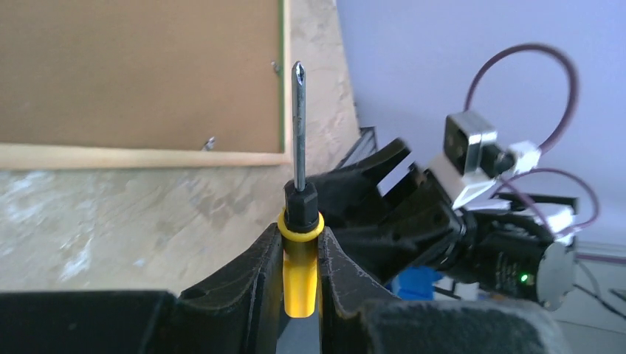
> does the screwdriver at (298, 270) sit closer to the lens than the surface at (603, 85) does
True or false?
True.
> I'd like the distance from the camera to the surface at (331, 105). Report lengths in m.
0.587 m.
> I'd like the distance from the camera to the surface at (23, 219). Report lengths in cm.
20.4 cm.
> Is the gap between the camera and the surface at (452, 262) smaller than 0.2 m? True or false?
False.
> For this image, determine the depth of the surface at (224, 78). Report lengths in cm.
34.2 cm.
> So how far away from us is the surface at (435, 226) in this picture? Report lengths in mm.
227 mm.
